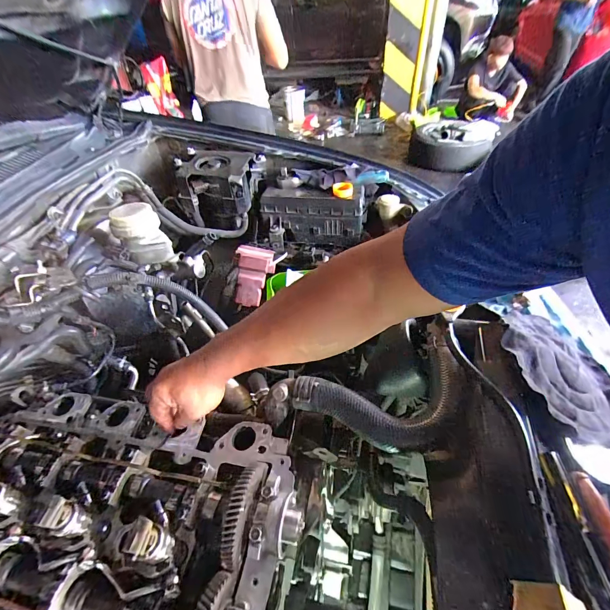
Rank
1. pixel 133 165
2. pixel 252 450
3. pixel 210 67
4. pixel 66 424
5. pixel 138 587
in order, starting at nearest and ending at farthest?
pixel 138 587, pixel 252 450, pixel 66 424, pixel 133 165, pixel 210 67

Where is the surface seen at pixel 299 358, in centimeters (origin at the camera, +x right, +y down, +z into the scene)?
(-0.6, 6.3, 38.7)

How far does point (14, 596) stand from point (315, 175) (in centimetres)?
77.3

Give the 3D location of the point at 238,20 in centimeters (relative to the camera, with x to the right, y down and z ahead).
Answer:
(-30.9, -132.6, 152.3)

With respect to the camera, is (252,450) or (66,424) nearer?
(252,450)

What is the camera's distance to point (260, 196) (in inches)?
28.54

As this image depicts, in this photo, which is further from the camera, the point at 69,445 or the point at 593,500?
the point at 69,445

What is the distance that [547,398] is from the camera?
0.371 m

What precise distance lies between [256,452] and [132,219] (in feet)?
1.469

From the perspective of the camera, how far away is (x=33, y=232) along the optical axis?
1.659 feet

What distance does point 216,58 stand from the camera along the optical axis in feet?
5.667

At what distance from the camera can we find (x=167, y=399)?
40.2cm

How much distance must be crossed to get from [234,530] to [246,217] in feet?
1.917

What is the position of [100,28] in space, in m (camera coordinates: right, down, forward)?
(-0.372, -0.505, 0.595)

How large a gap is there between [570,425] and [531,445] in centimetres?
5.3

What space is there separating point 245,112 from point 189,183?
5.657 feet

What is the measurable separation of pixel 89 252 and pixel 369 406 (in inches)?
19.42

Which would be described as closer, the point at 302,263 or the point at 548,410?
the point at 548,410

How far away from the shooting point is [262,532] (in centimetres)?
33.5

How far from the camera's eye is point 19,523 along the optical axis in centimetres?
36.7

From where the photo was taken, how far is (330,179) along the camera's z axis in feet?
2.292

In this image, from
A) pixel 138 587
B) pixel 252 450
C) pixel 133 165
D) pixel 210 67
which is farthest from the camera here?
pixel 210 67

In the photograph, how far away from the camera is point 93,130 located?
0.702 metres
